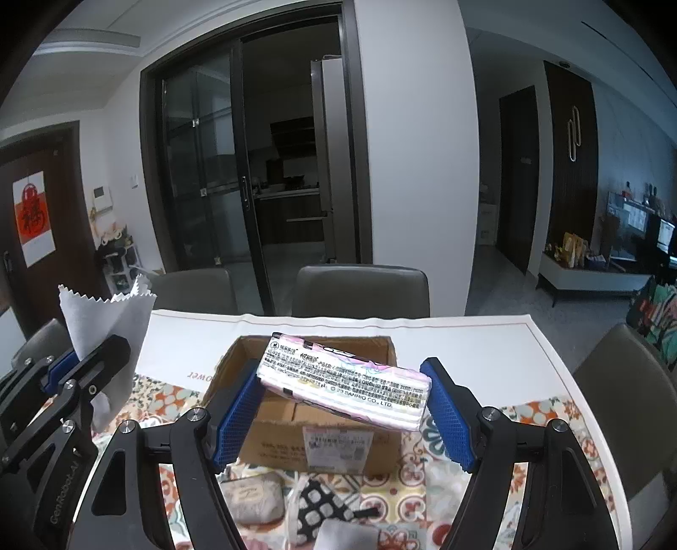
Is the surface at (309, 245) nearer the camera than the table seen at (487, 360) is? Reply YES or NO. NO
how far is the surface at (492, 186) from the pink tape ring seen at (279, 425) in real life I can't find the pink tape ring in this picture.
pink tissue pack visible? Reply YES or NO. YES
